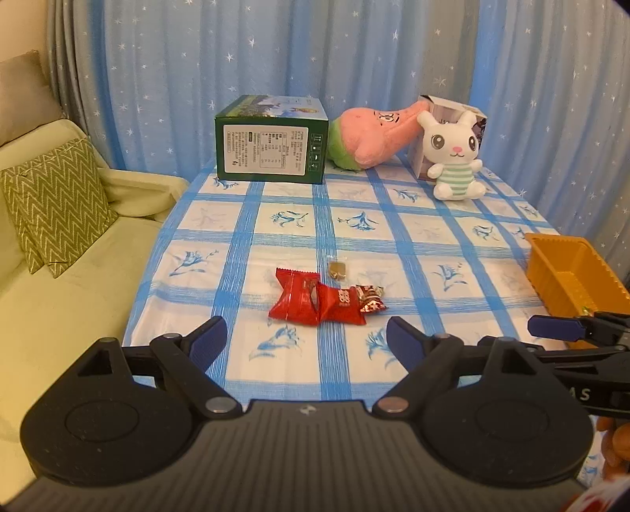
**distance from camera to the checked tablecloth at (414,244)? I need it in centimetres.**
43.1

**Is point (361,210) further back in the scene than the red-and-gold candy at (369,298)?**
Yes.

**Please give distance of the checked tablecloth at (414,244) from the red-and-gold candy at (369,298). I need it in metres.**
0.155

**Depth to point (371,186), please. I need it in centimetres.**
57.0

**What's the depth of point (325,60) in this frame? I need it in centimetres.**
72.2

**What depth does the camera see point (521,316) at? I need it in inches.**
12.9

